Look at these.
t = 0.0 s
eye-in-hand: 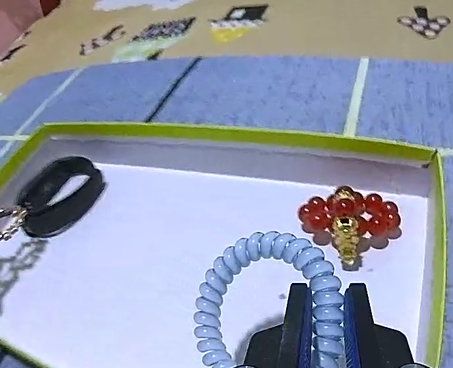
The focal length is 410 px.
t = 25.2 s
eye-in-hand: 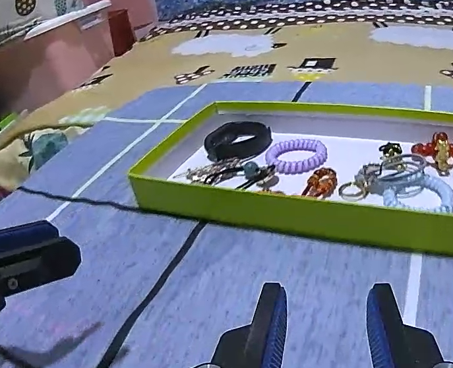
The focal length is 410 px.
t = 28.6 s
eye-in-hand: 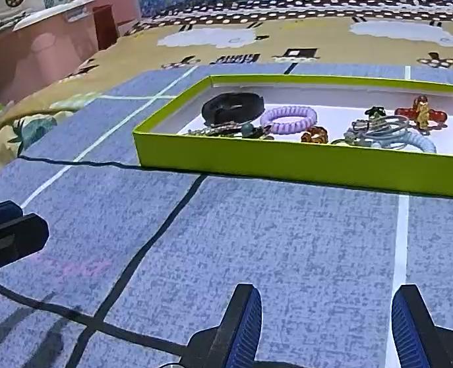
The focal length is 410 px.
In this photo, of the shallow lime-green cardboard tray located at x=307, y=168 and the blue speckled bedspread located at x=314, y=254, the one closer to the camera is the blue speckled bedspread.
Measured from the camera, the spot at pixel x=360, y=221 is 24.8 centimetres away.
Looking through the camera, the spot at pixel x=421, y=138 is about 30.5 centimetres away.
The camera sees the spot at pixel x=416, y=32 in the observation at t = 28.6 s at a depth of 95.1 centimetres.
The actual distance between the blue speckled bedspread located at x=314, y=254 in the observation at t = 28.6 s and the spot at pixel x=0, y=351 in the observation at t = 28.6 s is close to 20.1 centimetres.
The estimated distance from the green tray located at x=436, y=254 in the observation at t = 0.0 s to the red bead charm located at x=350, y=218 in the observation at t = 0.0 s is 4.0 centimetres.
